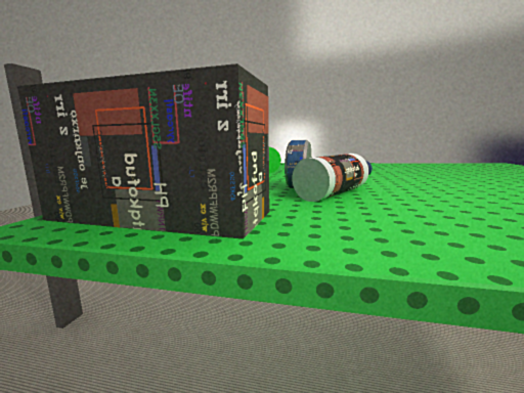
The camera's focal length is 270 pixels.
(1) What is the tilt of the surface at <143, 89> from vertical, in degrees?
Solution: 0°
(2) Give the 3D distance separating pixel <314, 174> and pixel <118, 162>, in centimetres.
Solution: 23cm
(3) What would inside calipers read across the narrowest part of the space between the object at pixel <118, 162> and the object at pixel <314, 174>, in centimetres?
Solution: 8cm
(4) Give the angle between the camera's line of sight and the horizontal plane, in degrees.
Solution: 12°
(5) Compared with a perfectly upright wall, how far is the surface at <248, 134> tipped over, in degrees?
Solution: 0°
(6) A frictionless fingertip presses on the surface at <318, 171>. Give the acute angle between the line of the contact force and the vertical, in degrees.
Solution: 90°
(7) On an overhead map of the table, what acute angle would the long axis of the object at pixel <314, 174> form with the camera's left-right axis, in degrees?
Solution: 47°
